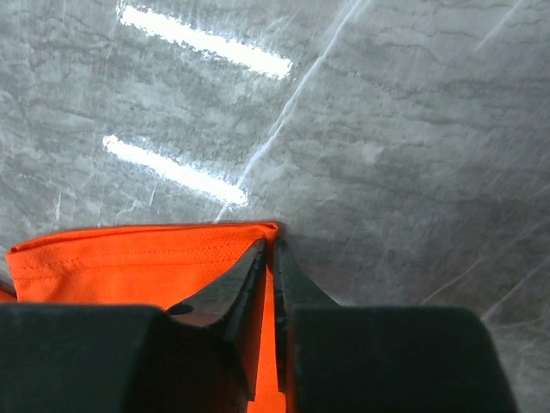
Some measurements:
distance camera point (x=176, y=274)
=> 0.170 m
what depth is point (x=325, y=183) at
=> 0.136 m
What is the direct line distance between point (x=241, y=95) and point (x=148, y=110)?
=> 0.043 m
